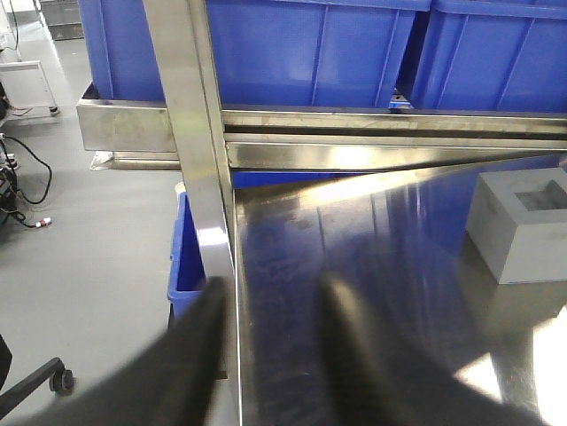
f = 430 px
Query: What left-right shift would put the TCP in line with the gray block near 516,225? Roughly is fine. Say it as you would aloud.
Result: Right twenty-three centimetres.
Query: Suppose you drive the end effector forward by 10 centimetres. Would you still come up short of the gray block near 516,225?
Result: Yes.
